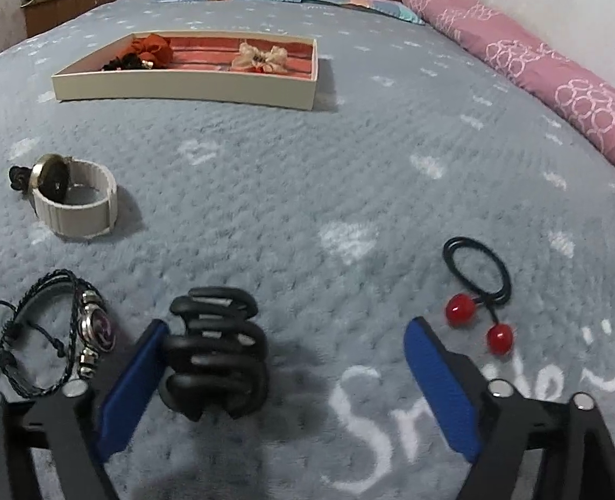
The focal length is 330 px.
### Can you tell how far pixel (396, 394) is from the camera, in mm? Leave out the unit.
132

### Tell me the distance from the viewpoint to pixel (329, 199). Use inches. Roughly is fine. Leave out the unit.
9

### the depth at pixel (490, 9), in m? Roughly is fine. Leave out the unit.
0.95

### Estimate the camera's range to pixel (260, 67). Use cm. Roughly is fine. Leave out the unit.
36

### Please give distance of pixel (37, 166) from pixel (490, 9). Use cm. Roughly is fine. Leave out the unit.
155

